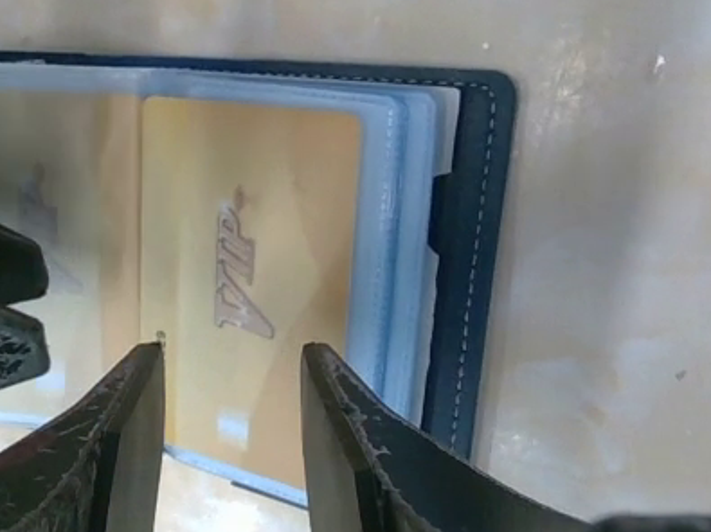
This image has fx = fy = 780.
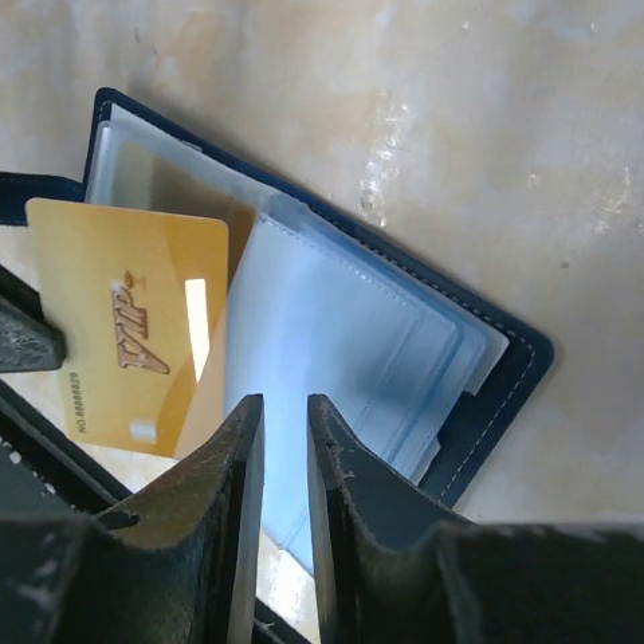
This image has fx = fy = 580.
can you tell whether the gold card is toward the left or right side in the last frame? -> Left
